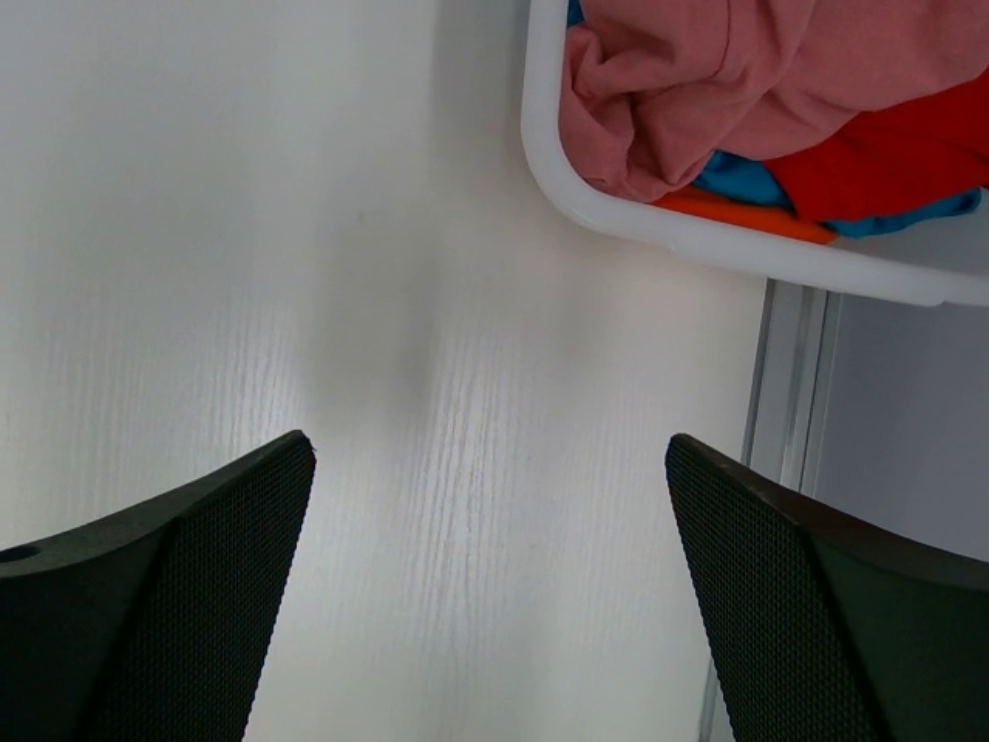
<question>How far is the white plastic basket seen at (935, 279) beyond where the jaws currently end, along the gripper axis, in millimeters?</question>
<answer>118</answer>
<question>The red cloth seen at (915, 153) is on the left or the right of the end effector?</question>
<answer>right</answer>
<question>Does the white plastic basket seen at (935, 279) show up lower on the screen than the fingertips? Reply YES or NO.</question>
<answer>NO.</answer>
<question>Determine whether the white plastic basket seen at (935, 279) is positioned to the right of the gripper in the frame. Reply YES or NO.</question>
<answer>YES.</answer>
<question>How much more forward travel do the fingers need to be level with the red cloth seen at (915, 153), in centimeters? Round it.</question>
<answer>15</answer>
